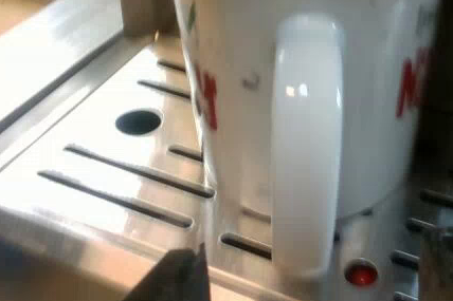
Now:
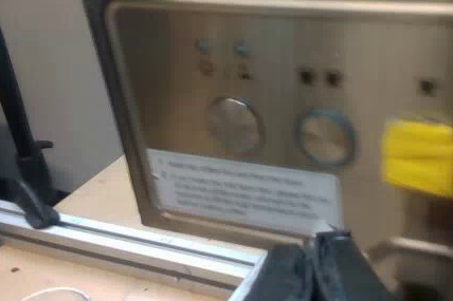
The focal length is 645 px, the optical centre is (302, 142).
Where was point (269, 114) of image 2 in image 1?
out of view
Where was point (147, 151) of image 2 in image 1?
out of view
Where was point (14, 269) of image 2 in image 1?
out of view
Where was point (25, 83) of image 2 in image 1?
out of view
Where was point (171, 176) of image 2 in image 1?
out of view
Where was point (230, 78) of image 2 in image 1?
out of view
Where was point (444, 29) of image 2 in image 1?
out of view
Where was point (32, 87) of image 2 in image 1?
out of view
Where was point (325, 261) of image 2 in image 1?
on the gripper
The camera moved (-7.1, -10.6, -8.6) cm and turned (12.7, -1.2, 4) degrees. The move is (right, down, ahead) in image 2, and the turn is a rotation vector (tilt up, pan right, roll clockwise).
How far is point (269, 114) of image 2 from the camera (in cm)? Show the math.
Same point in image 1: out of view, so can't triangulate
Estimated depth ≈ 20.2 cm
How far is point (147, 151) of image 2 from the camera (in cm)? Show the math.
Same point in image 1: out of view, so can't triangulate
Estimated depth ≈ 22.6 cm
